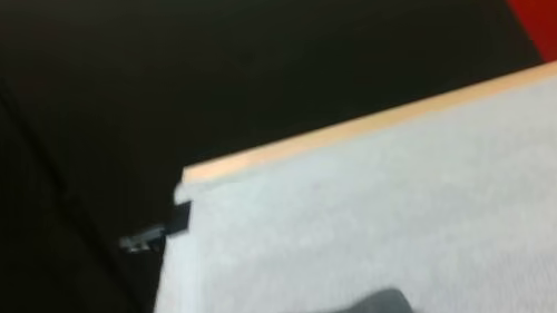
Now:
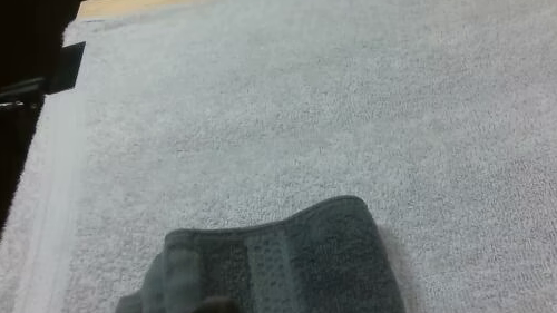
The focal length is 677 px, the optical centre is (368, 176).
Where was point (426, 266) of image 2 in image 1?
out of view
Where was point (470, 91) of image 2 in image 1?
[472, 213]
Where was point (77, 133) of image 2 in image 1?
[194, 263]
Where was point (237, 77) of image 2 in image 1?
[304, 215]
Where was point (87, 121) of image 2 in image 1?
[200, 255]
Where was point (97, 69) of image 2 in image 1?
[201, 217]
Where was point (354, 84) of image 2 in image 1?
[389, 213]
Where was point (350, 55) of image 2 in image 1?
[384, 193]
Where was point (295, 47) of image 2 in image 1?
[344, 190]
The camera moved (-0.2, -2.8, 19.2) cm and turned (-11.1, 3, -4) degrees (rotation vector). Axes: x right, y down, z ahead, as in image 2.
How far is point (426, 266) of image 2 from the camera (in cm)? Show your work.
In image 1: out of view, so can't triangulate
Depth by eye ≈ 36.1 cm
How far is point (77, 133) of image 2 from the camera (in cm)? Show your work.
In image 1: (194, 263)
Lens distortion: small
With the camera's turn undone = (194, 263) rotated by (11.1, -3, 4) degrees = (155, 118)
Disparity in x = 155 − 77 = 78 px
Pixels from centre = 155 − 368 = -213 px
Depth = (focal length × move right − pixels from centre × move ahead) ÷ disparity = (677 × (-0.2) − (-213) × 19.2) ÷ 78 = (-135.4 − (-4089.6)) ÷ 78 = 3954.2 ÷ 78 = 50.7 cm
